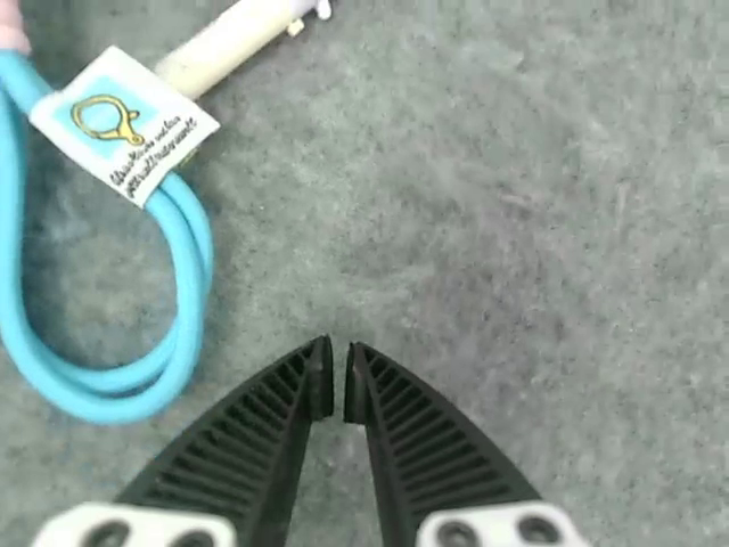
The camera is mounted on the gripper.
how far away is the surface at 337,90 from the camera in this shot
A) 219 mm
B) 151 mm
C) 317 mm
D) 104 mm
B) 151 mm
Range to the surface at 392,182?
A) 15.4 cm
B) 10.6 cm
A) 15.4 cm
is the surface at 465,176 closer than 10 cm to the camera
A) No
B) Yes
A) No
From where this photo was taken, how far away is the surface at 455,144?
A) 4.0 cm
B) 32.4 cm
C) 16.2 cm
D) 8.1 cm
C) 16.2 cm
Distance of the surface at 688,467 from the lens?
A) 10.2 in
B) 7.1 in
B) 7.1 in
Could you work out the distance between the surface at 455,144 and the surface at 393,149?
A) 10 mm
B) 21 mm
B) 21 mm
